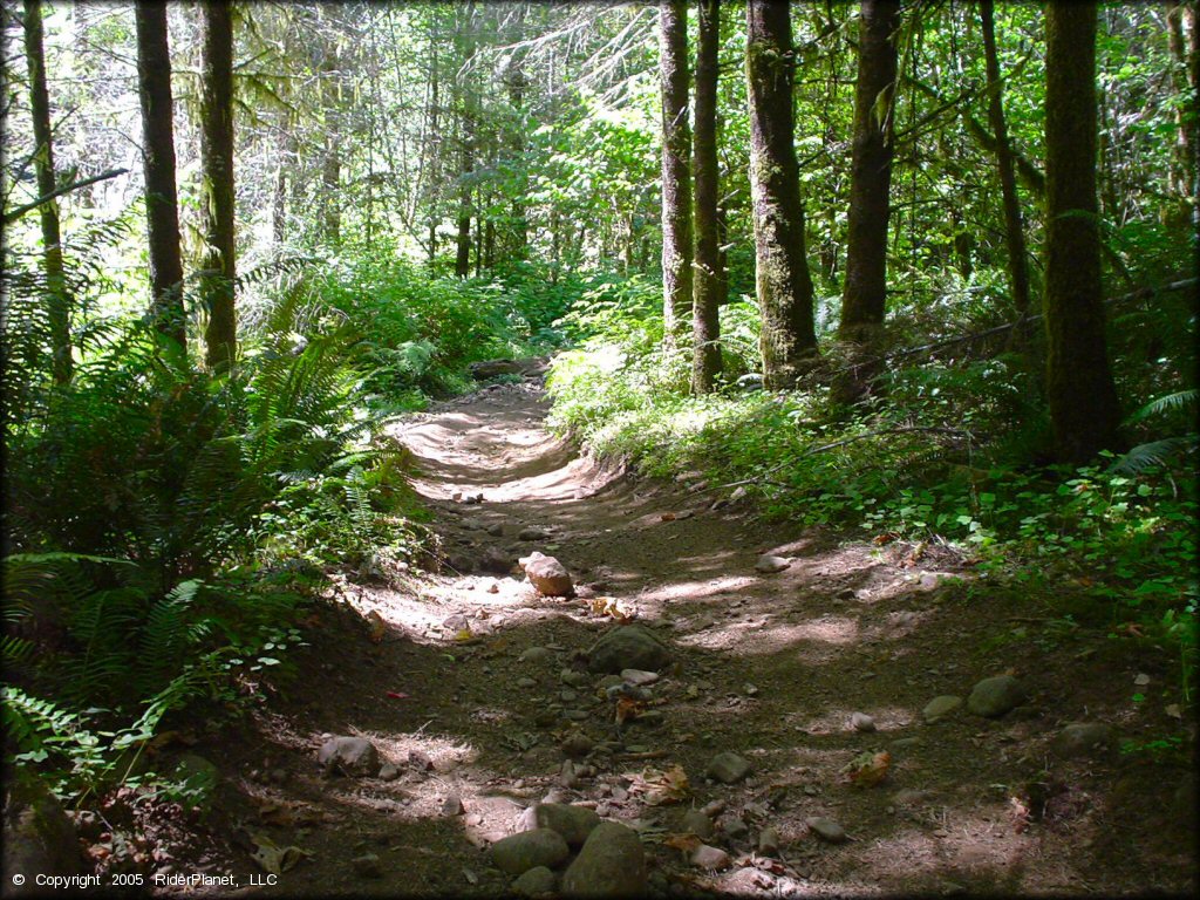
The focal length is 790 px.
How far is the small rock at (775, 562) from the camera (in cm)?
525.4
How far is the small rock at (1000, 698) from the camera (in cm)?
322.1
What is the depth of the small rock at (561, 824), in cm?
273.0
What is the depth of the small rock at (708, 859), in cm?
261.5
